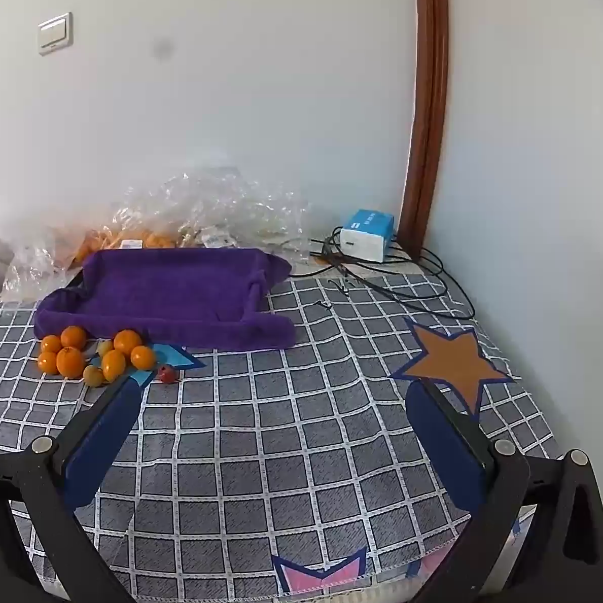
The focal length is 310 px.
the blue-white box, width
[A] 96 millimeters [B] 68 millimeters
A
Taking depth into account, what's the distance between the purple towel at x=186, y=297 and the blue-white box at x=367, y=233?
[A] 349 millimeters [B] 160 millimeters
A
checking depth order, the blue-white box or the purple towel nearer the camera?
[A] the blue-white box [B] the purple towel
B
